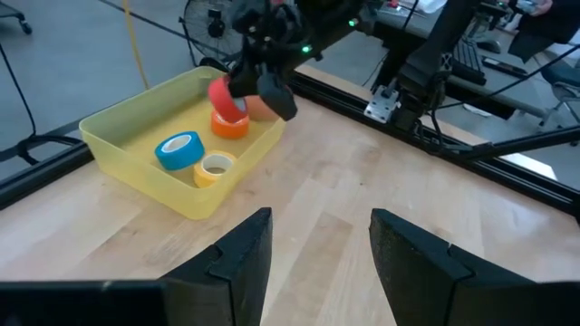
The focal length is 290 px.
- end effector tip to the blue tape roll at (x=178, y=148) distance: 317 mm.
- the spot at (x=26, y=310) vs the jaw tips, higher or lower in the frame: Lower.
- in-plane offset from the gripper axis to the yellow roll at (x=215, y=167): Left 120 mm, down 89 mm.
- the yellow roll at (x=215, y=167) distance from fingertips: 328 mm.
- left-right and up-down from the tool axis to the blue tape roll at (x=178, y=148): Left 160 mm, down 54 mm.
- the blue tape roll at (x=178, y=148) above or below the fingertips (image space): Above.
